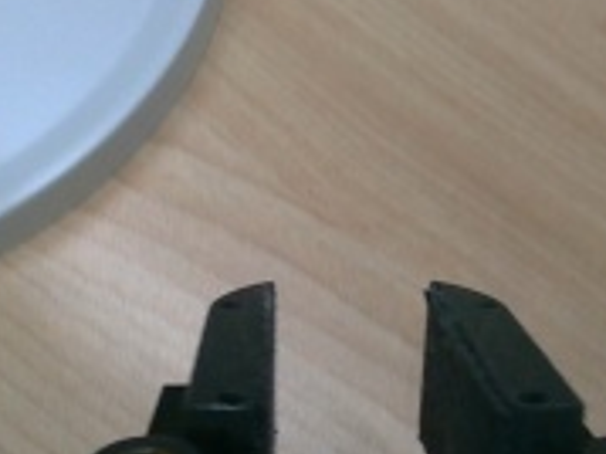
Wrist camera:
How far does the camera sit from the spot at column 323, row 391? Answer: 15.0 cm
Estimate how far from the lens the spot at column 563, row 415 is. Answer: 7.3 cm
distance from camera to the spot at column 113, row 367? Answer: 15.1 cm
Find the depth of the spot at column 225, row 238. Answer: 16.6 cm
